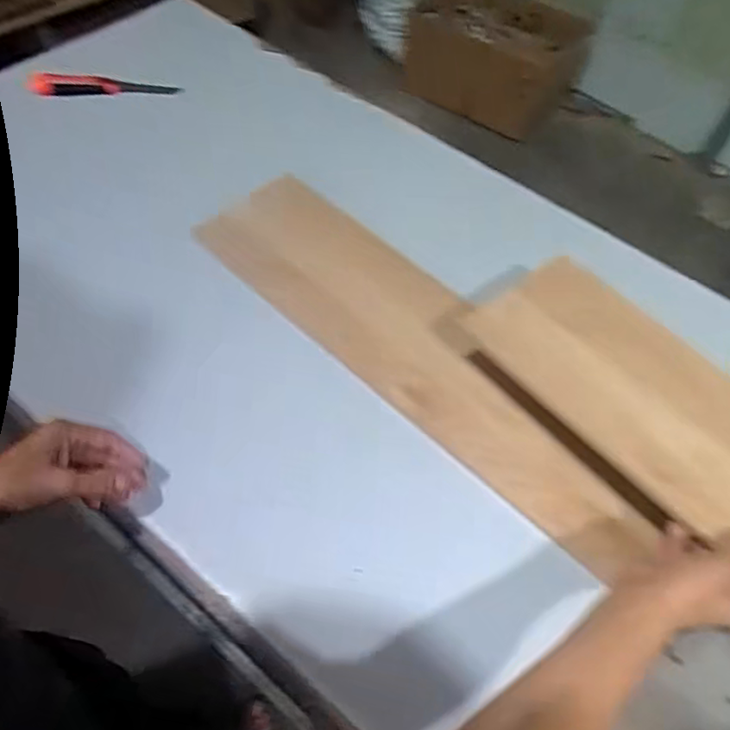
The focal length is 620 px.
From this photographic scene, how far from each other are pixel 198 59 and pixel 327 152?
0.24 m

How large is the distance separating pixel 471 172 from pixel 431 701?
750 mm

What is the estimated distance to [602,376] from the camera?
63.0cm

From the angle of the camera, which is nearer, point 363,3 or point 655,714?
point 655,714

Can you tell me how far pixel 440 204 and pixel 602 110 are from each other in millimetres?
1917

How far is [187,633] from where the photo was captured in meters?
1.23

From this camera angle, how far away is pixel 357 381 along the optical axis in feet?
2.38

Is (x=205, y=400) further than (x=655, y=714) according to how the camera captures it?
No

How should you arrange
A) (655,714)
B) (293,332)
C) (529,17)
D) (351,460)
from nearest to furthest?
(351,460), (293,332), (655,714), (529,17)

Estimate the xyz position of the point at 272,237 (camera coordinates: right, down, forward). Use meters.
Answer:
(-0.123, -0.168, 0.816)

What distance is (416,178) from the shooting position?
3.235 ft

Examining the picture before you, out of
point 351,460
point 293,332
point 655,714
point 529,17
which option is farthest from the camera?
point 529,17

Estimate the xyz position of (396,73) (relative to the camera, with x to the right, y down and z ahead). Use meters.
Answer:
(0.130, -1.206, 2.556)

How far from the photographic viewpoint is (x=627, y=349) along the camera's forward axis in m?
0.66

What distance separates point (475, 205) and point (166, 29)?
55.0cm

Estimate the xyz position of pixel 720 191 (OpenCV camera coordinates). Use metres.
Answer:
(1.314, -0.639, 2.280)

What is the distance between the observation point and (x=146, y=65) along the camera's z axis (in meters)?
0.94

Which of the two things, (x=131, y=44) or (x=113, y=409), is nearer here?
(x=113, y=409)

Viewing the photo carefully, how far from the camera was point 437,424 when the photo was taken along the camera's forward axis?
68.9cm

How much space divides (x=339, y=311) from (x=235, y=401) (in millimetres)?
167

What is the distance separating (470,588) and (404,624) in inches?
2.79

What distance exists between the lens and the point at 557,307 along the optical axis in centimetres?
67.3

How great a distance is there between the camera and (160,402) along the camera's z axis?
2.332 ft
